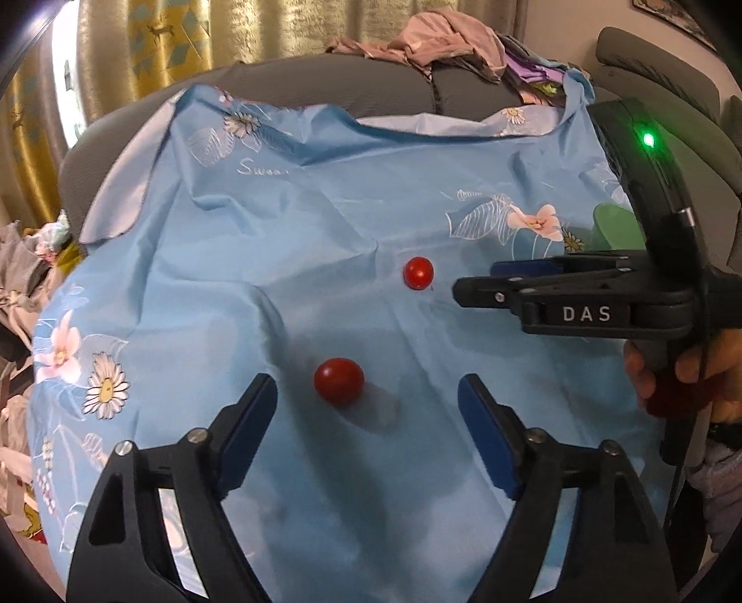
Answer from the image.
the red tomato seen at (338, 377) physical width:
3.1 centimetres.
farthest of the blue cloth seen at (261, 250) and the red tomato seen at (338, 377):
The blue cloth.
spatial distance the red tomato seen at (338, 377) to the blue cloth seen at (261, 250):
14.7 centimetres.
